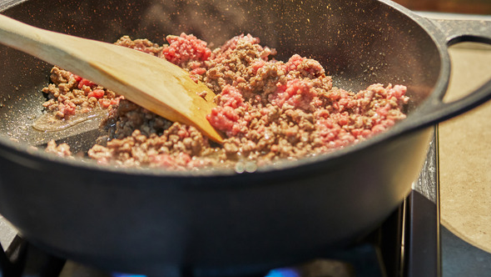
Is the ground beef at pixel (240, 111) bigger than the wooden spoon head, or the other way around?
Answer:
the ground beef
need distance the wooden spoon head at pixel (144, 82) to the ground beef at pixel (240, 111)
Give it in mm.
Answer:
70 millimeters
